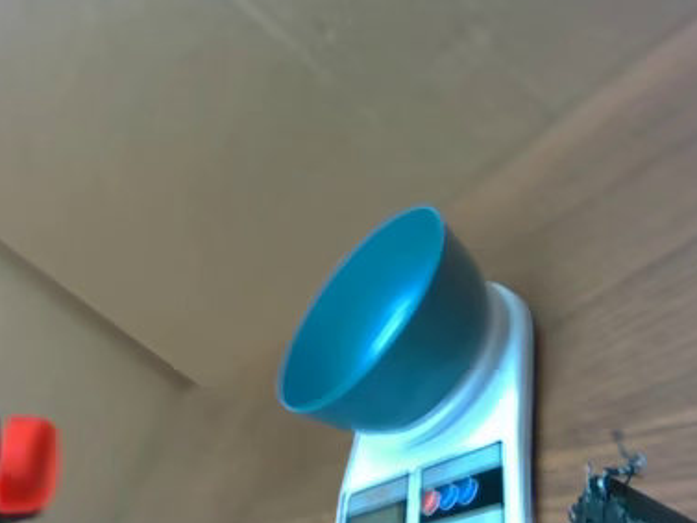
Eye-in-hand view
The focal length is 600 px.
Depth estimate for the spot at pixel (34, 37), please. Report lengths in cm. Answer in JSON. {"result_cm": 68.2}
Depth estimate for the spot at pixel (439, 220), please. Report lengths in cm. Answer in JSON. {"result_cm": 38.4}
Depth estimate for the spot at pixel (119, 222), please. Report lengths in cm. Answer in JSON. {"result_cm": 85.4}
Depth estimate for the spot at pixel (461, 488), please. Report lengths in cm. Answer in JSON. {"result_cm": 34.3}
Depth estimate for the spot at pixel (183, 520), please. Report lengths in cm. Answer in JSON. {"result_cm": 71.5}
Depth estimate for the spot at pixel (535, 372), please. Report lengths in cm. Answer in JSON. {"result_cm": 39.0}
